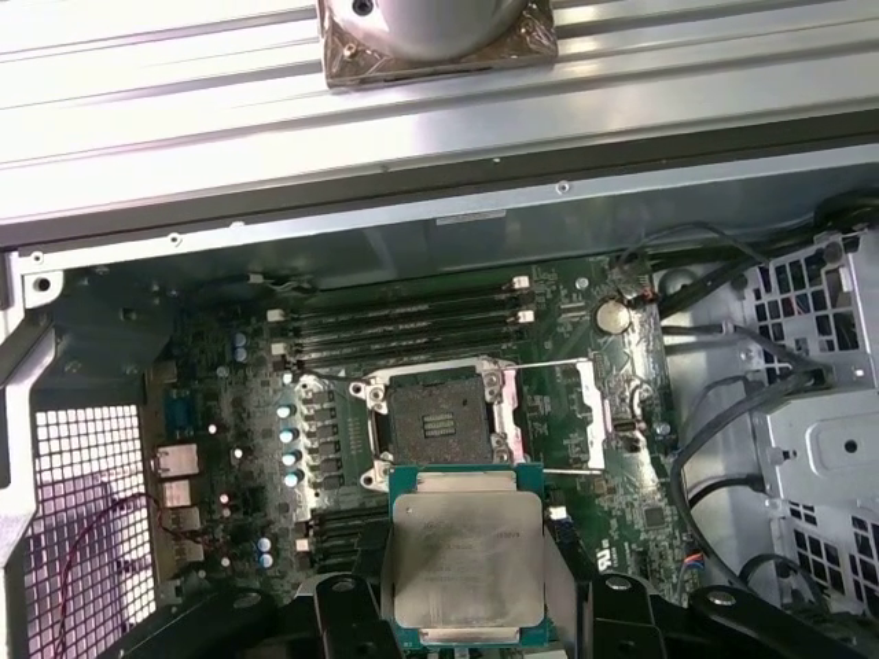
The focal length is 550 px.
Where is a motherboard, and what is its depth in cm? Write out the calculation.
Location: (304, 391)
Opposite edges: (165, 430), (674, 427)
Apparent size = sqrt((674 - 165)^2 + (430 - 427)^2) = 509 px
True size: about 30.4 cm
Depth = focal length * true size / apparent size = 550 * 30.4 / 509 = 32.8 cm
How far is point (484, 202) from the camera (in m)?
0.19
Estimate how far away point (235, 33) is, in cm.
37.7
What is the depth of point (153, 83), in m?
0.37
